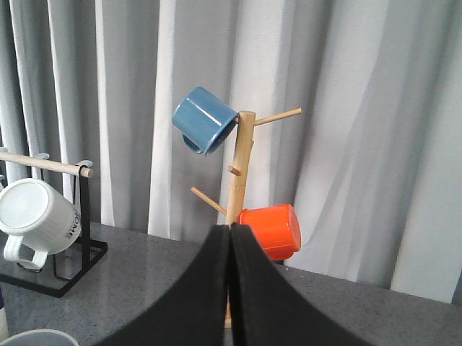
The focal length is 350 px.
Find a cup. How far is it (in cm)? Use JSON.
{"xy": [39, 219], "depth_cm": 46.0}
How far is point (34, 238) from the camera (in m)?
0.471
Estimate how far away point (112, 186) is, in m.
0.684
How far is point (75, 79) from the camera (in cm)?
66.5
